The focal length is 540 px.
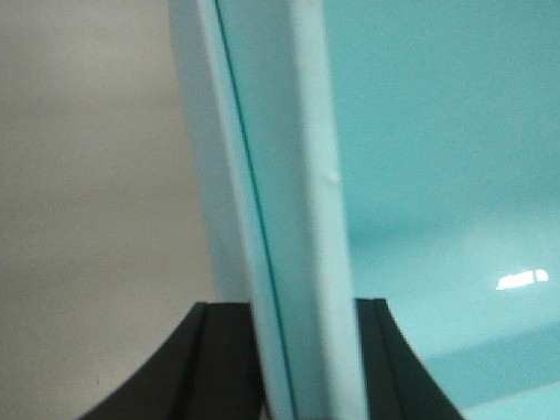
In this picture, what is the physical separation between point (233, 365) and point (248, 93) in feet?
0.163

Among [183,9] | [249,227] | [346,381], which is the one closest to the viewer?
[346,381]

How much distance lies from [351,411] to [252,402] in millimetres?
15

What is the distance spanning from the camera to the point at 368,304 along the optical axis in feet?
0.327

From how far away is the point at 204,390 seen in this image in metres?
0.081

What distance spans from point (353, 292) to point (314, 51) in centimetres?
17.7

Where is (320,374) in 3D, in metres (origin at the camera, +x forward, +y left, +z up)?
(0.076, -0.006, -0.022)

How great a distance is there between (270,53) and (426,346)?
0.176 metres

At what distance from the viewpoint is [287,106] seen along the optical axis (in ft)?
0.275

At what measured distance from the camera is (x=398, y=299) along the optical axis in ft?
0.772

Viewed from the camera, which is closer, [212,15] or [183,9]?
[212,15]

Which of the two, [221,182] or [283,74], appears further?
[221,182]

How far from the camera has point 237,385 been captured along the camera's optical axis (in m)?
0.082

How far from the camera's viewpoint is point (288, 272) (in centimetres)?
8.9

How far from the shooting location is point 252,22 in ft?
0.311

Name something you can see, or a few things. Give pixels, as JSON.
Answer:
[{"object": "pale light-blue bins", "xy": [470, 104]}]

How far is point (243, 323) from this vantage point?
3.84 inches

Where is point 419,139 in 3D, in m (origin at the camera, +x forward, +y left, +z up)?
(0.216, -0.056, 0.028)
